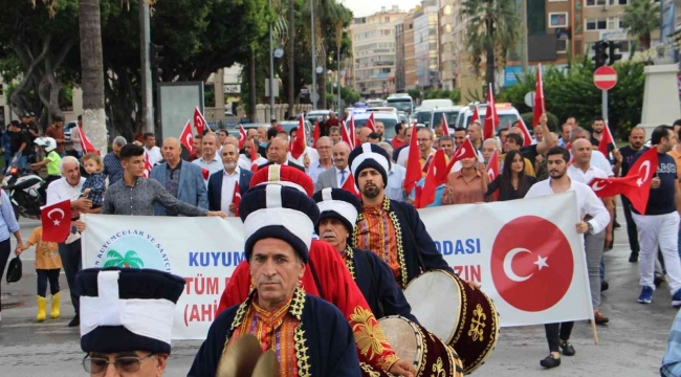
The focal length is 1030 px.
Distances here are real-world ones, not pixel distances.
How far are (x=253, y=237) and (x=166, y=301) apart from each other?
0.64 metres

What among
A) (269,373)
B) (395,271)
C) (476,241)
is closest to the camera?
(269,373)

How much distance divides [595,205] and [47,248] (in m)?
5.74

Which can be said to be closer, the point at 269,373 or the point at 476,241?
the point at 269,373

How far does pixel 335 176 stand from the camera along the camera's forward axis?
11.6 m

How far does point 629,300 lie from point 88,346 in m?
9.12

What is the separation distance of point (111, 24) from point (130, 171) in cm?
2753

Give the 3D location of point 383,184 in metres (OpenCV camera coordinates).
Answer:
(0.28, -0.02, 6.52)

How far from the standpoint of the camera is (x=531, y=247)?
920 cm

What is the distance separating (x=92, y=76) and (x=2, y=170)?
1469 cm

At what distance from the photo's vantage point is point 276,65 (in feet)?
232

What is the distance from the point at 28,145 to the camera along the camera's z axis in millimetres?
29094

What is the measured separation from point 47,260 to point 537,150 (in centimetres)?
628

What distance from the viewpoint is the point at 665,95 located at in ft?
104

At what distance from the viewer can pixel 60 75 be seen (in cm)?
4584

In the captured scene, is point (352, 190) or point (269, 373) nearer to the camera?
point (269, 373)

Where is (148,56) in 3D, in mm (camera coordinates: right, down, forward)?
(-4397, -3031, 23547)

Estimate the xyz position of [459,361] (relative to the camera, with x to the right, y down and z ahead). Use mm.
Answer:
(576, 840, 4988)

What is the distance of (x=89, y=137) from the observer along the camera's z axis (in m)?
17.7

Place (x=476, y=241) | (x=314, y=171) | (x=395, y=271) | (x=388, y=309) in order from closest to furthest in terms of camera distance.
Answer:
(x=388, y=309) → (x=395, y=271) → (x=476, y=241) → (x=314, y=171)

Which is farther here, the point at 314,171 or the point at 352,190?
the point at 314,171

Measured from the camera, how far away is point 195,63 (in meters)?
45.1

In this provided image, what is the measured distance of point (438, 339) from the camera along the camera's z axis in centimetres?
496
